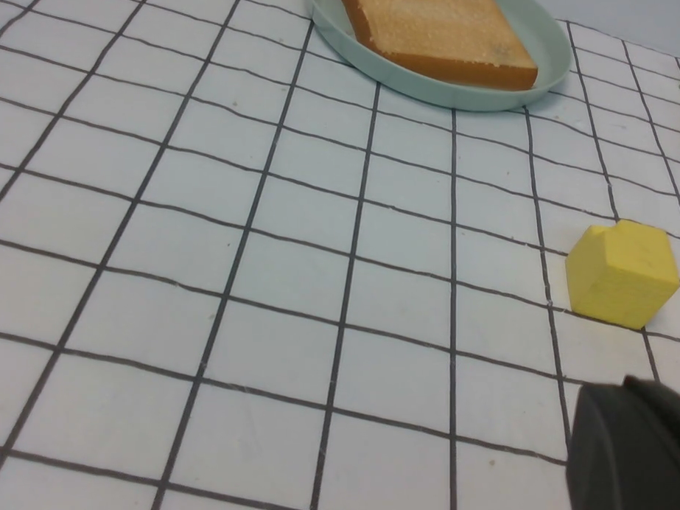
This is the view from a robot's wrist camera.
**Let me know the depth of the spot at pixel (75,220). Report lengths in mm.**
Somewhere near 259 mm.

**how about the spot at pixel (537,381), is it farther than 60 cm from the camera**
No.

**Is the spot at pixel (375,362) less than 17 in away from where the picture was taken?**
Yes.

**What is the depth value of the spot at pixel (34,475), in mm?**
Somewhere near 191 mm.

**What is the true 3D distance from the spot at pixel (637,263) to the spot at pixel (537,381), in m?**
It comes to 0.069 m.

